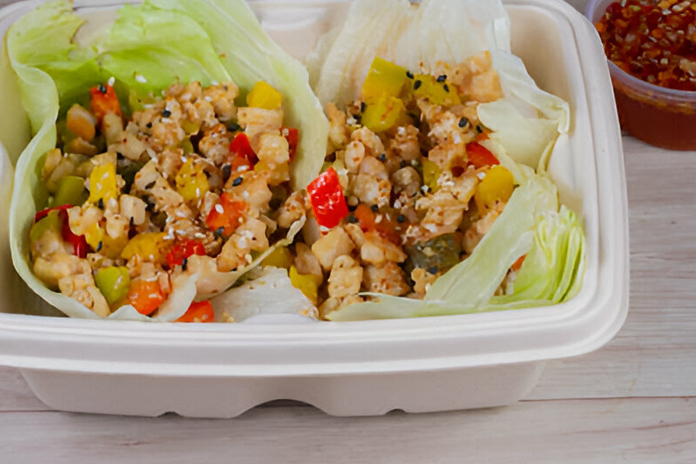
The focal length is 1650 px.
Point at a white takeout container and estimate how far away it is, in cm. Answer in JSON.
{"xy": [272, 345], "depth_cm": 48.2}
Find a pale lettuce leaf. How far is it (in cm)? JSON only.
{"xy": [248, 57], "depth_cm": 55.7}
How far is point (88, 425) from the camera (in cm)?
56.4
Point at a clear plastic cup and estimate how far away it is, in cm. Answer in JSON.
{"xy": [693, 106], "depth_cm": 60.4}
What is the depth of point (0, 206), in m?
0.518
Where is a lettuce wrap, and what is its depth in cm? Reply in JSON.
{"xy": [137, 78], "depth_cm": 56.6}
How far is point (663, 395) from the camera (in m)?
0.570
